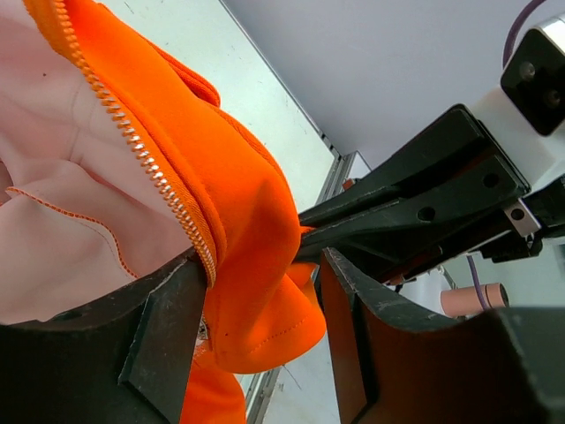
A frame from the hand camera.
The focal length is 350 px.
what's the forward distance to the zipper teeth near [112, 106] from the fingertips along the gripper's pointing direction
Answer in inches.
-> 0.4 inches
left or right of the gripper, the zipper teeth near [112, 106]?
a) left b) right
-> a)
